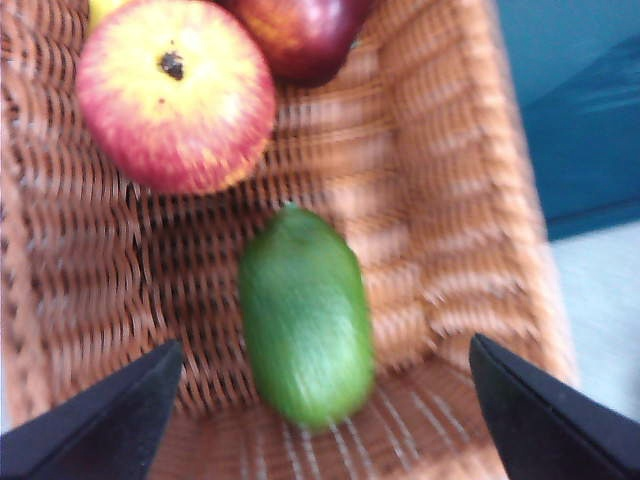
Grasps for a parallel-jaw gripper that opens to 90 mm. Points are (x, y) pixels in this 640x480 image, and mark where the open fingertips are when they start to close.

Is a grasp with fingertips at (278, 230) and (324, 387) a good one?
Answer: No

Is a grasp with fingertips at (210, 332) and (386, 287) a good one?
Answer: Yes

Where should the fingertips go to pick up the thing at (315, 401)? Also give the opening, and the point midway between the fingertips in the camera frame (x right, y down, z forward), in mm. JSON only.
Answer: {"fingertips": [[214, 322], [382, 294]], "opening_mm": 72, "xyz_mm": [-11, 29, 192]}

